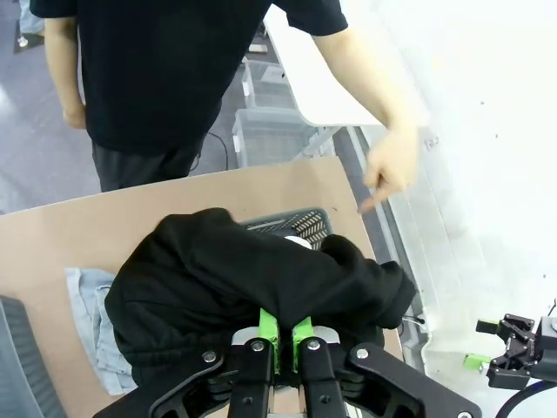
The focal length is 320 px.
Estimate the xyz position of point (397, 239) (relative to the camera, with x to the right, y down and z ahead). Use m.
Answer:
(0.793, 0.188, 1.977)

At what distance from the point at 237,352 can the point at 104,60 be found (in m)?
0.539

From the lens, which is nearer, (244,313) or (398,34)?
(244,313)

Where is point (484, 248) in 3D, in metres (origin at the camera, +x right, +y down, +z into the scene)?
(1.094, 0.196, 1.408)

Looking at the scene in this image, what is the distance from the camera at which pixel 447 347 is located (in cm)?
161.8

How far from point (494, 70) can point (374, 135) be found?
3.185ft

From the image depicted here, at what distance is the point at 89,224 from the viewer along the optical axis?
1.795ft

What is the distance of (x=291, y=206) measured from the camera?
2.409 feet

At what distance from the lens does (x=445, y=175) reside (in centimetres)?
158.6

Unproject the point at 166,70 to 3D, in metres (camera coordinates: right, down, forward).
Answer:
(-0.195, -0.248, 0.491)

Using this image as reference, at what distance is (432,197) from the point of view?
5.565ft

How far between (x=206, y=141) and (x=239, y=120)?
0.213 meters

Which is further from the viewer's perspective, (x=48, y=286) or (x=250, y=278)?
(x=48, y=286)

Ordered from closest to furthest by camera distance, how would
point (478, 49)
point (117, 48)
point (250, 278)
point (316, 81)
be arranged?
point (250, 278) → point (117, 48) → point (316, 81) → point (478, 49)

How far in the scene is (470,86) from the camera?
131.7cm

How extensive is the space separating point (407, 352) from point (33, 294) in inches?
80.34

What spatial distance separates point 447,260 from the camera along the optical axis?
5.379ft

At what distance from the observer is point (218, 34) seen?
46.3 centimetres

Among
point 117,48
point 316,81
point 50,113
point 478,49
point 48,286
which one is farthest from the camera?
point 50,113

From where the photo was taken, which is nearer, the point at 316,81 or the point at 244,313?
the point at 244,313

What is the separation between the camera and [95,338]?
46.9 centimetres

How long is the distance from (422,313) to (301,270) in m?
2.048

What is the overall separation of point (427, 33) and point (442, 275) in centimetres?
142.3
